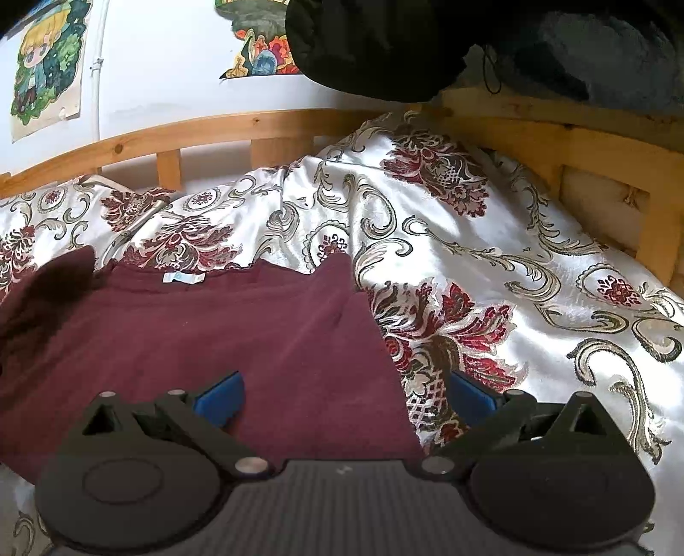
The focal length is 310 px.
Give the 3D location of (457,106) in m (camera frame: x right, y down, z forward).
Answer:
(0.216, -0.369, 0.509)

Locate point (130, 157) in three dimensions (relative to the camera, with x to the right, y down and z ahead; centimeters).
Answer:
(-42.1, -27.3, 46.9)

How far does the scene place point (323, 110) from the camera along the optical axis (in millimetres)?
529

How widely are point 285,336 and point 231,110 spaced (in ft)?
1.799

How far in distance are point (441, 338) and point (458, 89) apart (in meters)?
0.556

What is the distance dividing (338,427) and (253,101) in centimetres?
63.0

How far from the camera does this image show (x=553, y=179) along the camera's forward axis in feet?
1.083

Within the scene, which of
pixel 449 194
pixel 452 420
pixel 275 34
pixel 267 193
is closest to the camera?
pixel 452 420

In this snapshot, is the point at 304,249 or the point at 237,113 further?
the point at 237,113

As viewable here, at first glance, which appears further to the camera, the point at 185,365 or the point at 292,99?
the point at 292,99

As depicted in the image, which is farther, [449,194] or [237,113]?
[237,113]

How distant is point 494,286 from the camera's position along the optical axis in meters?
0.234

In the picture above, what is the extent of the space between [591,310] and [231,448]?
22.1cm

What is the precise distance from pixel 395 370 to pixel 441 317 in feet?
0.144

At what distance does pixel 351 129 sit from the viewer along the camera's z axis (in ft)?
1.819

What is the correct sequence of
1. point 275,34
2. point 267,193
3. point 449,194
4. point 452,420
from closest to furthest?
point 452,420
point 449,194
point 267,193
point 275,34

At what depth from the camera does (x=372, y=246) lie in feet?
1.014

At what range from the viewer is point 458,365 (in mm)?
168

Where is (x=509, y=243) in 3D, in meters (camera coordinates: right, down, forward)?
(0.172, -0.057, 0.299)

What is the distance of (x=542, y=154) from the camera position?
0.333 metres

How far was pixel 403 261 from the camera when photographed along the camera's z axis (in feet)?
0.913

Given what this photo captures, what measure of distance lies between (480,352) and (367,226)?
0.197 meters

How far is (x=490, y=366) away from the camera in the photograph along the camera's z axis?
16.1 centimetres
